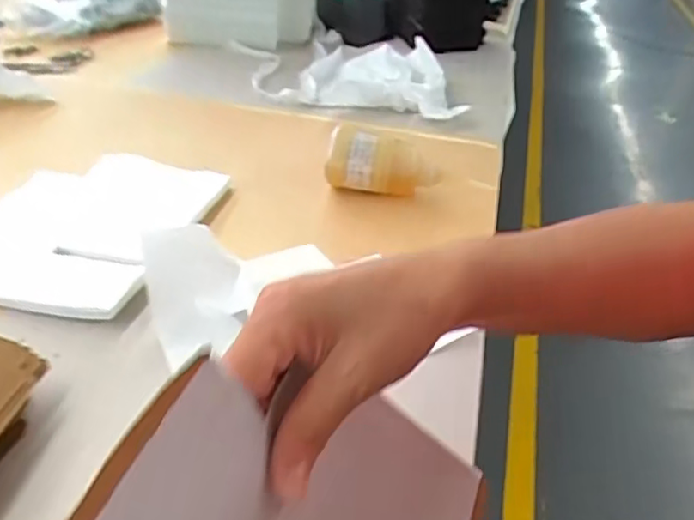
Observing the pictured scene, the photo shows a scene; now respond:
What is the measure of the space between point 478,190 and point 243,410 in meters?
0.472

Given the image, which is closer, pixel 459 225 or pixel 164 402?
pixel 164 402

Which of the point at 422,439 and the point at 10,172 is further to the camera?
the point at 10,172

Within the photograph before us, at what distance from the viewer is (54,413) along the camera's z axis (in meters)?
0.417

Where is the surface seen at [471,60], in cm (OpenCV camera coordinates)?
(22.1, -35.2, 109.0)

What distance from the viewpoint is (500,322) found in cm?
32.5

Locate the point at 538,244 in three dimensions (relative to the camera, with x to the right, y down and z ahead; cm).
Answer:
(10.6, -0.9, 34.2)

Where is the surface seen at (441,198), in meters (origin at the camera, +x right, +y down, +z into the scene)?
(0.104, -0.067, 0.677)

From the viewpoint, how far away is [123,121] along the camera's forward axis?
0.756m

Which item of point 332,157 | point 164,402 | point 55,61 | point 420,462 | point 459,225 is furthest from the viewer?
point 55,61

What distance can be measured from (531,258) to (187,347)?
0.267 metres

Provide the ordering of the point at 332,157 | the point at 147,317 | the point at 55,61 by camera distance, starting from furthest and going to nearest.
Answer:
the point at 55,61 → the point at 332,157 → the point at 147,317

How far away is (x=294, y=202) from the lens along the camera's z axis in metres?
0.694

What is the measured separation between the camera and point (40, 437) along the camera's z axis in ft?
1.318

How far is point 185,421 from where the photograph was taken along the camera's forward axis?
23.0 cm

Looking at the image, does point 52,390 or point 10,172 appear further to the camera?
point 10,172

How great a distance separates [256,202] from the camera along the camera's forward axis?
0.700 metres

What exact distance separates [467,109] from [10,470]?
666 mm

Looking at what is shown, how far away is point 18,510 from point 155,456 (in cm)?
19.5

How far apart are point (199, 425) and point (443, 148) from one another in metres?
0.602

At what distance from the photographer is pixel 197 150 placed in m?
0.702

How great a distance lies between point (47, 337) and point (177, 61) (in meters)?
0.610

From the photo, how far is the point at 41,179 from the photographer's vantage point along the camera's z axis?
0.652 m
